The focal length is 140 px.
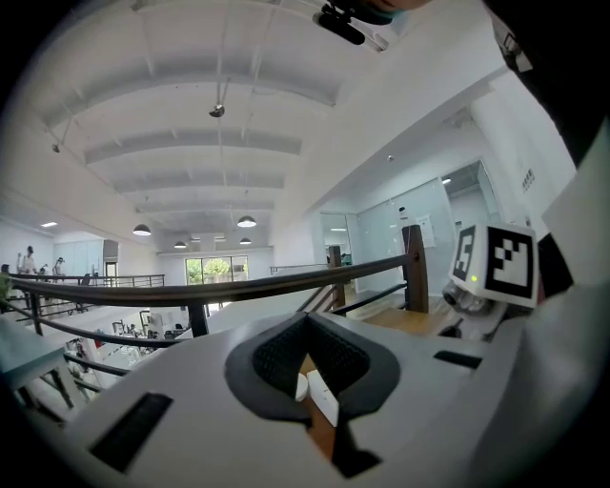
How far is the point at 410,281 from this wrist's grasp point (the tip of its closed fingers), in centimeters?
129.5

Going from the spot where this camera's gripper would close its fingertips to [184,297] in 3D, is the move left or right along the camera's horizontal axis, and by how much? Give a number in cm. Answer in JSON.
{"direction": "left", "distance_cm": 46.4}

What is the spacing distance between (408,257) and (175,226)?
6984 millimetres

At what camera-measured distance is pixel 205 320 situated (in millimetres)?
468

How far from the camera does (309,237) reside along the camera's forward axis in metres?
3.52

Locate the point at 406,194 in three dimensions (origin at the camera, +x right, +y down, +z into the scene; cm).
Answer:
(224.0, -109.5, 274.2)

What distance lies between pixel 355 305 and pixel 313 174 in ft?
8.29

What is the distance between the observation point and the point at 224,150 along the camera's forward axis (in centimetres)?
252.0

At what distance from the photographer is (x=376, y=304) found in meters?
2.70

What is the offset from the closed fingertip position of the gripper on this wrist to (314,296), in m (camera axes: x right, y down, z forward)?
(0.119, 0.773, 2.054)

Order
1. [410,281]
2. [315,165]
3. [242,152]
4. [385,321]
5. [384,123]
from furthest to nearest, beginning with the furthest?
1. [242,152]
2. [315,165]
3. [384,123]
4. [410,281]
5. [385,321]

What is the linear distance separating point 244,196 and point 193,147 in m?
2.23

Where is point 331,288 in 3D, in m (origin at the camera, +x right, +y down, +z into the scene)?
(0.425, 0.746, 2.339)

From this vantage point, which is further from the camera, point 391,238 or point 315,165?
point 391,238

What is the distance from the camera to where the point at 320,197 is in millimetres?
2472

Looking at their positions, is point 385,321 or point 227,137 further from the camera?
point 227,137

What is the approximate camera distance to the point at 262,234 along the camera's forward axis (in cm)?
605.2

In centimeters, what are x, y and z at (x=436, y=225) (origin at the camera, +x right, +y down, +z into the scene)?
(254.8, -36.4, 224.8)

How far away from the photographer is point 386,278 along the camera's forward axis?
325.7cm

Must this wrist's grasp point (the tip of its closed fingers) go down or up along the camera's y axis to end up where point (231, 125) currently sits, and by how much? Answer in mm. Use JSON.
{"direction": "up", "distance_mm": 2305}

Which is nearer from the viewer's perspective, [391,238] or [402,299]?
[402,299]

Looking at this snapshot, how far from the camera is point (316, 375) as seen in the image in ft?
0.84

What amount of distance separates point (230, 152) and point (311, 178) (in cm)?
190.2

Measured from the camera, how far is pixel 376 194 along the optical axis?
11.171 feet

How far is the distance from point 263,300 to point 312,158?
8.783 feet

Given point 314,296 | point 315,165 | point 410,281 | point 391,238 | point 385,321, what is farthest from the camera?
point 391,238

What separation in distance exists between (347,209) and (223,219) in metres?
4.56
